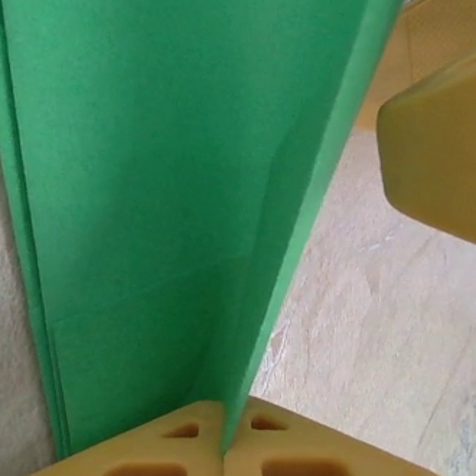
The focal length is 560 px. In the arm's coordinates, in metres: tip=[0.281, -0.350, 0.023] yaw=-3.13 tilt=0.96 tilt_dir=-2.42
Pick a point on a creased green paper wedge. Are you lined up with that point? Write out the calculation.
Creased green paper wedge: at (179, 91)
Spot straight below the gripper: (189, 414)
Offset right in the picture ≈ -0.009 m
Offset up in the picture ≈ 0.054 m
Picture right, in the arm's axes = (cos(yaw), sin(yaw)) = (cos(-3.13), sin(-3.13)) = (-1.000, -0.012)
Picture up, in the arm's axes = (-sin(yaw), cos(yaw)) = (0.012, -1.000)
Move = offset right × picture right + offset up × picture up = -0.009 × (-1.000, -0.012) + 0.054 × (0.012, -1.000) = (0.010, -0.054) m
New position = tip + move = (0.281, -0.350) + (0.010, -0.054) = (0.291, -0.404) m
Distance to move = √(0.010² + (-0.054)²) = 0.055 m
Lined up (within 0.02 m)? 0.055 ≥ 0.02, so no
